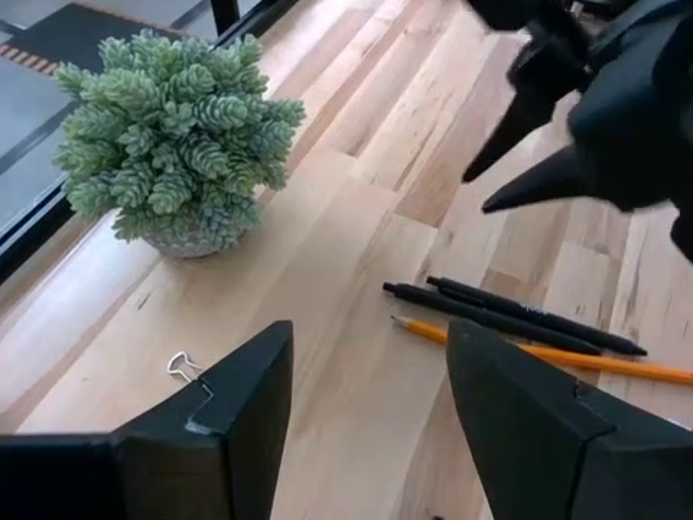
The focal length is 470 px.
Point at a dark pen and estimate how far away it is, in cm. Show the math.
Location: (553, 340)
Opposite edges: (385, 284), (597, 355)
Apparent size = √((597 - 385)² + (355 - 284)²) = 224 px
Physical size ≈ 14.4 cm
Depth = focal length · physical size / apparent size = 470 · 14.4 / 224 = 30.2 cm
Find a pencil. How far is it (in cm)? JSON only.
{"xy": [656, 373], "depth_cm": 28.7}
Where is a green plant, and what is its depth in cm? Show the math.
Location: (178, 136)
Opposite edges: (65, 132), (291, 145)
Apparent size = √((291 - 65)² + (145 - 132)²) = 226 px
Physical size ≈ 13.6 cm
Depth = focal length · physical size / apparent size = 470 · 13.6 / 226 = 28.3 cm
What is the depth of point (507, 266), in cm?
34.1
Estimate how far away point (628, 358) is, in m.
0.297
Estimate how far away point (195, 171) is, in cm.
27.0
